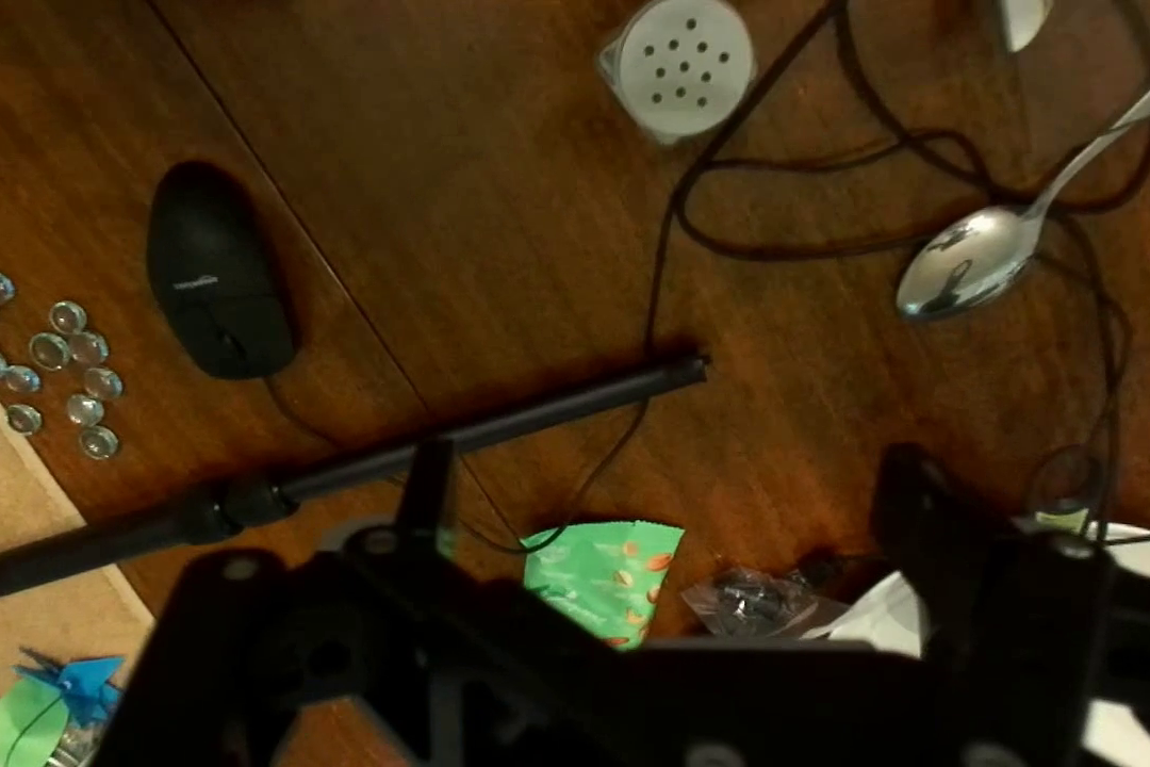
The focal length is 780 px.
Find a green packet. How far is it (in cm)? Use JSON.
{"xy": [605, 575], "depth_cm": 42.6}
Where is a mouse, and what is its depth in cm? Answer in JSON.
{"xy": [216, 272], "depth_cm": 36.4}
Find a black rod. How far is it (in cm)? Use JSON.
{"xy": [509, 421], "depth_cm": 38.3}
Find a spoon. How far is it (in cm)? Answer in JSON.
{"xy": [972, 261], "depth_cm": 34.2}
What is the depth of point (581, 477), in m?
0.414
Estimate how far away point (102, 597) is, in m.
0.485
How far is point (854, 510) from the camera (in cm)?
40.4
